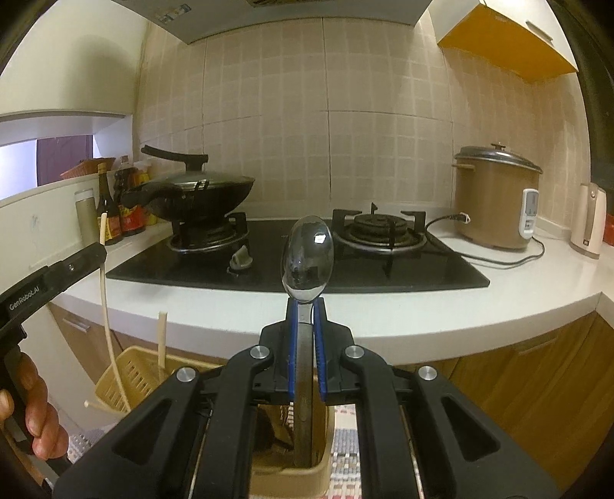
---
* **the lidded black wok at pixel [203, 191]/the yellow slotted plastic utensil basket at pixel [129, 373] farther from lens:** The lidded black wok.
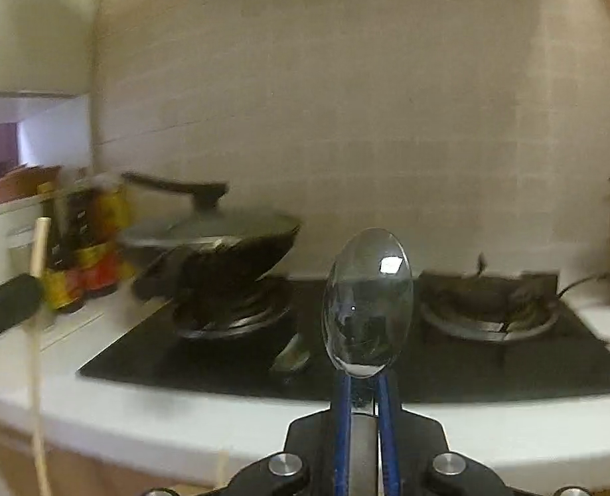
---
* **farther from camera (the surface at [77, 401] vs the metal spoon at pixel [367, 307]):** The surface at [77, 401].
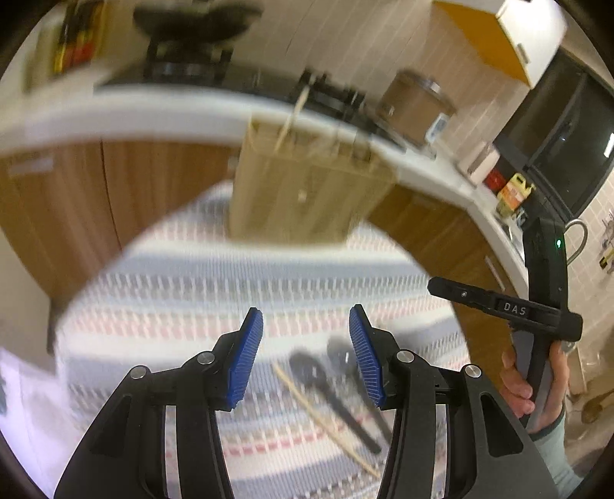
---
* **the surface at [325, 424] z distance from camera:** 20 centimeters.
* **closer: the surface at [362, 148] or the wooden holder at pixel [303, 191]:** The wooden holder at pixel [303, 191].
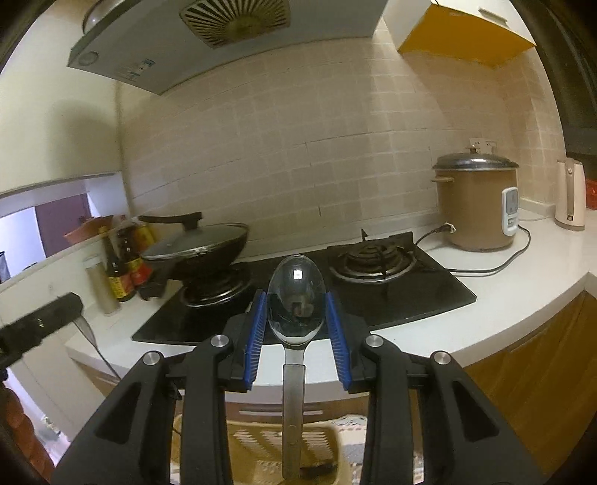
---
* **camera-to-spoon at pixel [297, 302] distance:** 11 centimeters.
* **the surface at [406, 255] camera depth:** 52 centimeters.
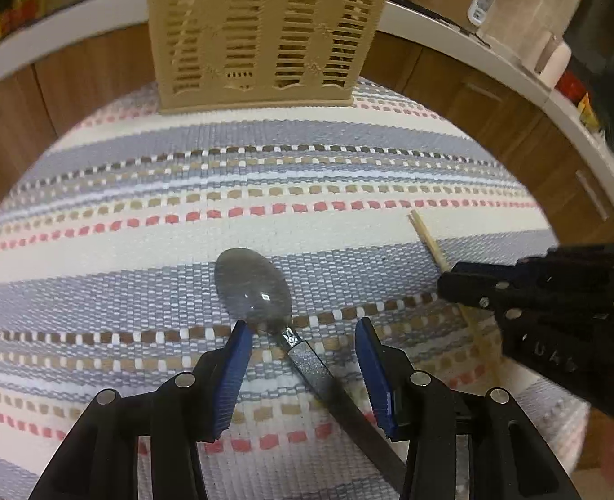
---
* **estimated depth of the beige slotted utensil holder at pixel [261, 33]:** 16 centimeters.
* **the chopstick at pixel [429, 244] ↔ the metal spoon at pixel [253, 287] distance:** 12 centimeters.
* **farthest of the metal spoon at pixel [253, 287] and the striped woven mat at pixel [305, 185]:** The striped woven mat.
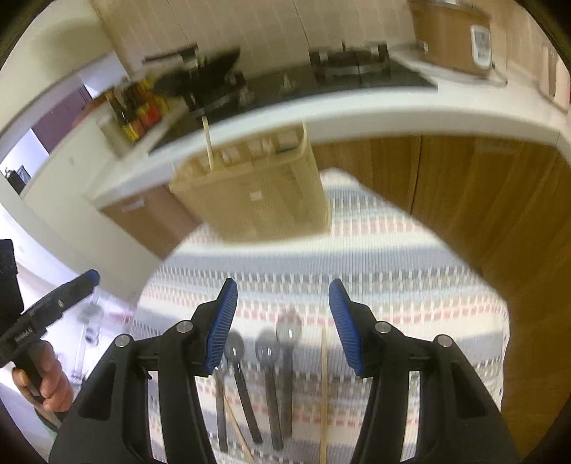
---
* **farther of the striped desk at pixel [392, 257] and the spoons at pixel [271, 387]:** The striped desk.
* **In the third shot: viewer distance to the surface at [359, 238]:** 40 centimeters.
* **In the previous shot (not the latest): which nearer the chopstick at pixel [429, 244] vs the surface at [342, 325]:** The surface at [342, 325].
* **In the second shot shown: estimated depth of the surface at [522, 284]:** 55 centimeters.
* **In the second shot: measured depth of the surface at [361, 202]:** 86 centimeters.
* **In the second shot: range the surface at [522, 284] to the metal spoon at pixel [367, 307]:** 51 centimeters.
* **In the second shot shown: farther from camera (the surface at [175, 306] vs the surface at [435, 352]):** The surface at [175, 306].
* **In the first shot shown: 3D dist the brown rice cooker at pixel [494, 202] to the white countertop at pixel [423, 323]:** 41 centimeters.
